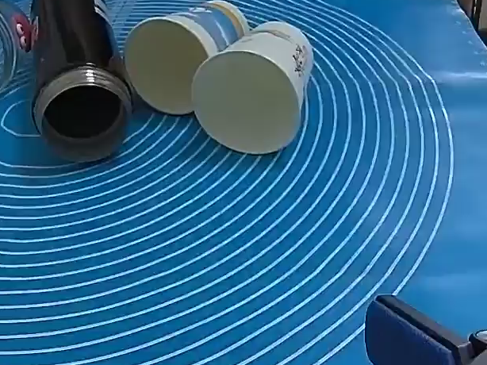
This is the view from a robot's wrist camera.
**A person facing the same way as the camera: which side of the black thermos cup at pixel (x=79, y=76) is the white paper cup at pixel (x=251, y=90) on for them, right or left?
(A) left
(B) right**
B

**The black thermos cup at pixel (x=79, y=76) would fall on which page of a book spread, left or right, if the image is printed mirrored?
(A) left
(B) right**
B

